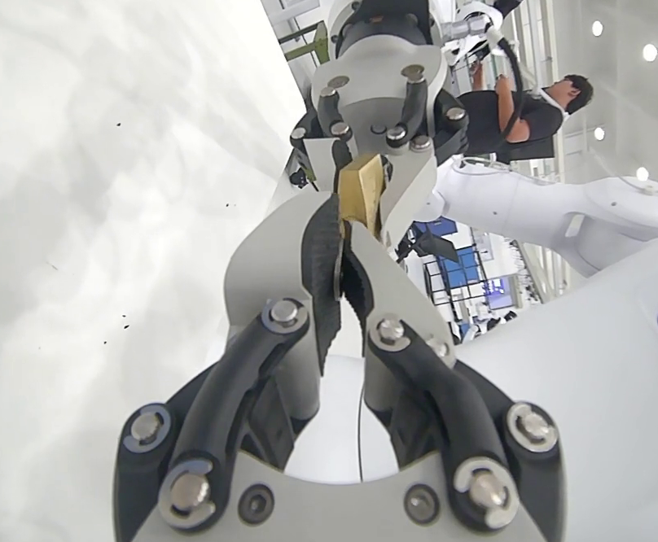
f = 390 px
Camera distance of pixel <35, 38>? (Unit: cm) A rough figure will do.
22
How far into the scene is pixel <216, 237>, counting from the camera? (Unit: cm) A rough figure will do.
36
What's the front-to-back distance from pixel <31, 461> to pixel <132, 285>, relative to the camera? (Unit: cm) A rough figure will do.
8
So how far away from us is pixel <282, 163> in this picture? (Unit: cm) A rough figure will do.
53
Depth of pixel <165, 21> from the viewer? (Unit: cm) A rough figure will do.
34
